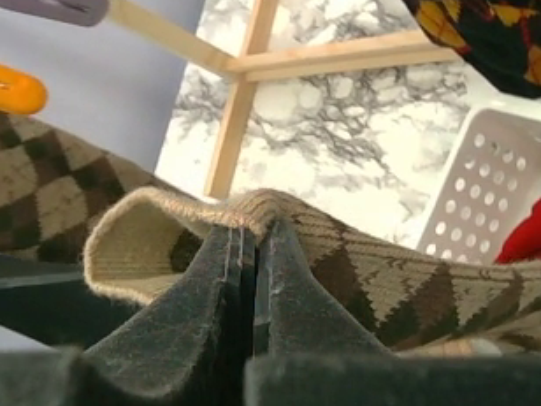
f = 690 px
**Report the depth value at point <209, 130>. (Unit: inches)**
Depth: 30.9 in.

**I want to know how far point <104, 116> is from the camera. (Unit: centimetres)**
Estimated at 85.7 cm.

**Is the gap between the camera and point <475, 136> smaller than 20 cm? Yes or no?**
no

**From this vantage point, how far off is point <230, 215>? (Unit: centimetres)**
Depth: 13.9 cm.

